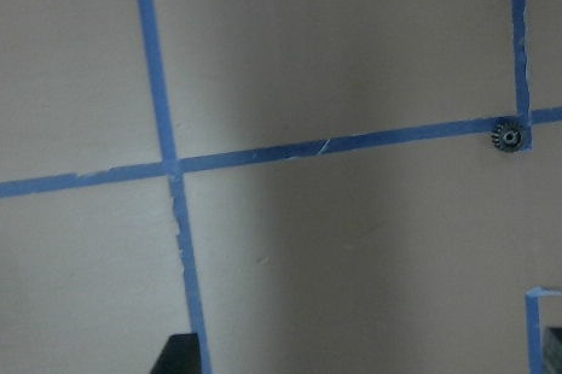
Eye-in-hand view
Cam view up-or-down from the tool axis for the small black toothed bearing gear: Up.
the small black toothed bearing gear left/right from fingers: Right: 113 mm.
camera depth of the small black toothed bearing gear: 384 mm.
